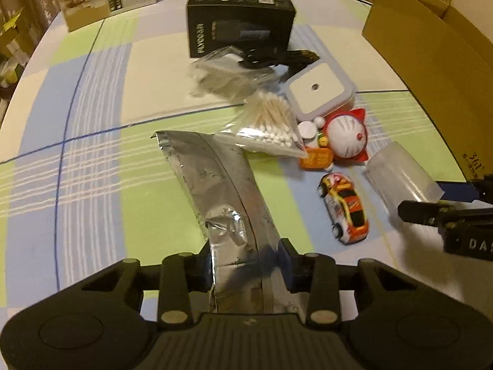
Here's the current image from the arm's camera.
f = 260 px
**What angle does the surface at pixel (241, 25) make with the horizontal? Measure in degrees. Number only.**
85

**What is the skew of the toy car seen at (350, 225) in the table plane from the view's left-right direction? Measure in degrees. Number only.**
76

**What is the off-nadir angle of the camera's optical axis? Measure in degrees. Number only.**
27

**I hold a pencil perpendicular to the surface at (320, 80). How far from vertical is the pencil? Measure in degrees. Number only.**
41

